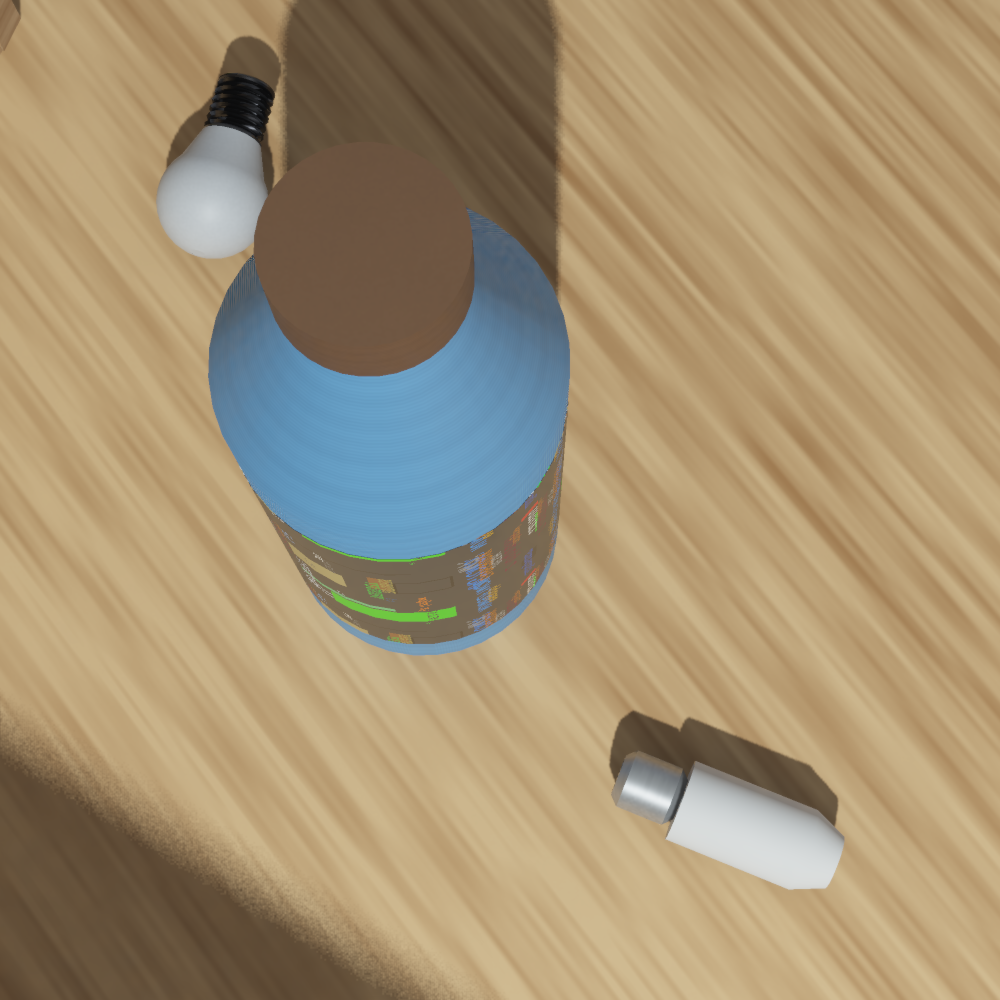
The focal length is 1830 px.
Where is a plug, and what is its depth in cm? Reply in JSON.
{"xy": [732, 821], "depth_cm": 37.7}
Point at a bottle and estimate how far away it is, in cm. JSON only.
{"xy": [396, 398], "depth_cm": 26.9}
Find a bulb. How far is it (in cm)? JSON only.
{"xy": [220, 173], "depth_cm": 40.7}
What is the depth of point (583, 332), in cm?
42.2
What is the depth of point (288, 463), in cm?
28.6
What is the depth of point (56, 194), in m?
0.432
